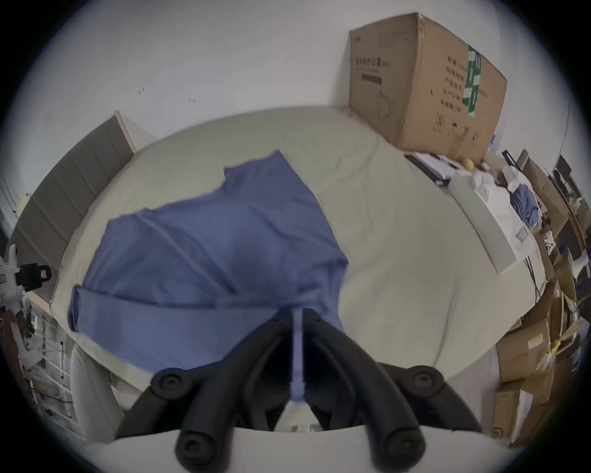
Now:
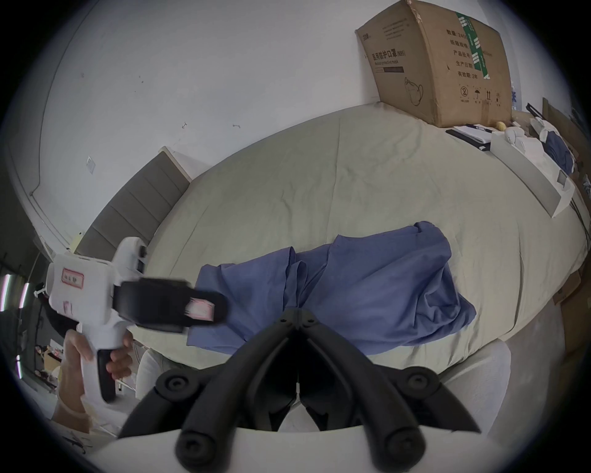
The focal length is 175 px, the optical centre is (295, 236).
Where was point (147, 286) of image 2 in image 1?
moved
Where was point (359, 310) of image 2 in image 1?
hidden
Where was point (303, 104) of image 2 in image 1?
[266, 91]
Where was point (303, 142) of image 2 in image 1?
[249, 133]
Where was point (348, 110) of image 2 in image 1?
[311, 107]
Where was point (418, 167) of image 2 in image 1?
[357, 190]
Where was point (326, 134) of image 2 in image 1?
[275, 129]
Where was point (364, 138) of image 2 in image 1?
[311, 143]
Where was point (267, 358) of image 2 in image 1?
on the gripper
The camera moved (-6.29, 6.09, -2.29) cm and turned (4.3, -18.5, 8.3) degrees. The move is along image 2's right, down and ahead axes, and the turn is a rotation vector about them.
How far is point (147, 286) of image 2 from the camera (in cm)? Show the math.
Same point in image 1: it moved, so can't triangulate
Depth by eye ~ 12.5 cm
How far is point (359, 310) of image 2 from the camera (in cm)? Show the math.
Same point in image 1: hidden, so can't triangulate
Depth by eye ~ 18.6 cm
